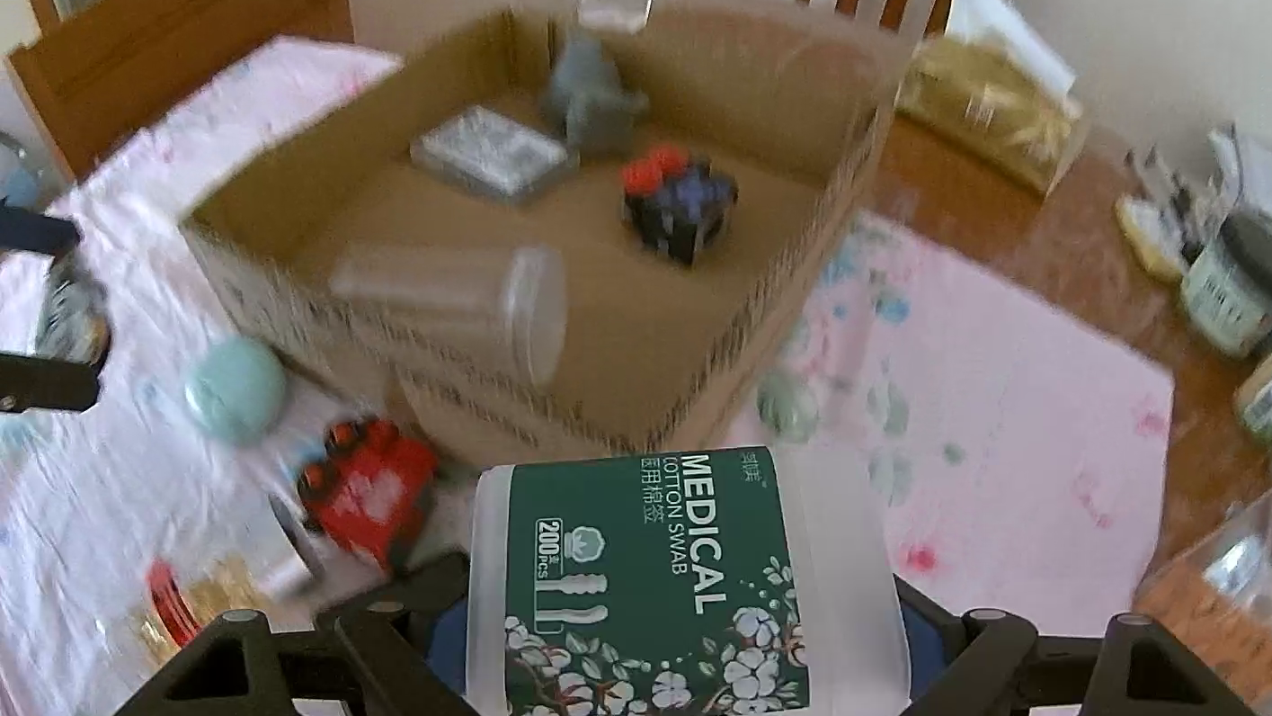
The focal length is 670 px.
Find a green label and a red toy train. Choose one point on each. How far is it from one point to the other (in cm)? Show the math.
Green label: at (658, 568), depth ≈ 11.2 cm
Red toy train: at (370, 486), depth ≈ 22.6 cm
Difference in the image plane ≈ 11.2 cm
Depth difference = 22.6 - 11.2 = 11.4 cm
Distance = √(difference in the image plane² + depth difference²) = √(11.2² + 11.4²) = 16.0 cm
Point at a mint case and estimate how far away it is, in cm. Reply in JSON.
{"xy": [235, 393], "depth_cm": 24.9}
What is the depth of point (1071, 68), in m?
0.959
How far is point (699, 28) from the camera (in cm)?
49.7
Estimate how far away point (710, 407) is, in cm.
21.9
